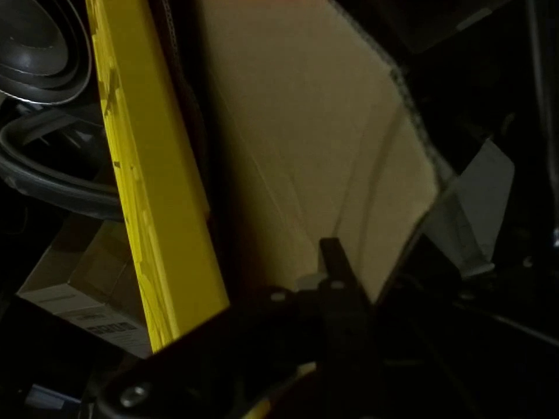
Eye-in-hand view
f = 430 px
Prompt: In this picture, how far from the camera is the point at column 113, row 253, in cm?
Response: Roughly 144.2 cm from the viewpoint.

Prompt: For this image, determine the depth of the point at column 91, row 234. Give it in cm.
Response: The point at column 91, row 234 sits about 161.3 cm away.

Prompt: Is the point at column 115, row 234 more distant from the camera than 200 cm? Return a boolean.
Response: false

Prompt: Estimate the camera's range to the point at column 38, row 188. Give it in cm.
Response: Depth: 81.2 cm.

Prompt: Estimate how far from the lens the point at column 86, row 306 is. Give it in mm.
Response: 1421 mm, roughly.

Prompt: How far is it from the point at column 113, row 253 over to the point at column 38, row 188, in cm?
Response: Best guess: 66.5 cm.

